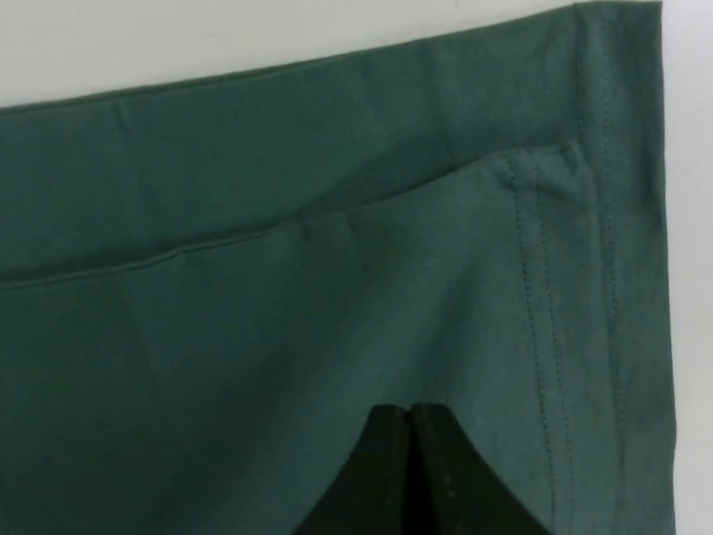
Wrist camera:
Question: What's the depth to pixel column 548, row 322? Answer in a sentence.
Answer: The range from the camera to pixel column 548, row 322 is 19.6 cm.

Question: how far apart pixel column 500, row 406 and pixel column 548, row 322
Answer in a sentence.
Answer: In the real scene, pixel column 500, row 406 and pixel column 548, row 322 are separated by 3.0 cm, point to point.

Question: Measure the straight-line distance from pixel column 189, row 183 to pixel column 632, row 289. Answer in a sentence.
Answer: Measured point to point, pixel column 189, row 183 and pixel column 632, row 289 are 13.3 cm apart.

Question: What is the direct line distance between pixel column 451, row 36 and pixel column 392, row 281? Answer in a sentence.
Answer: The 3D distance between pixel column 451, row 36 and pixel column 392, row 281 comes to 7.0 cm.

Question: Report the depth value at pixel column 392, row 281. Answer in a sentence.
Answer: The distance between the camera and pixel column 392, row 281 comes out to 19.8 cm.

